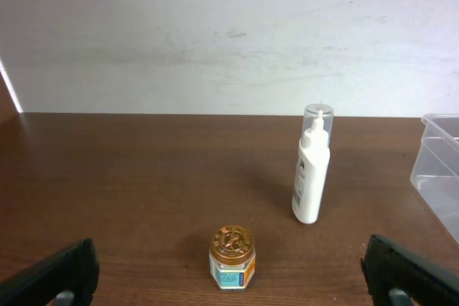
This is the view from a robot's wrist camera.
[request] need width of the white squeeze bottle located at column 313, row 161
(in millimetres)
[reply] 33 mm
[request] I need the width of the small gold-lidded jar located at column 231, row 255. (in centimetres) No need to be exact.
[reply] 4 cm
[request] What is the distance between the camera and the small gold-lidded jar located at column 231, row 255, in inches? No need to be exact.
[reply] 10 in
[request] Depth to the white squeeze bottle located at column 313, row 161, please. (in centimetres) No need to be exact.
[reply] 30 cm
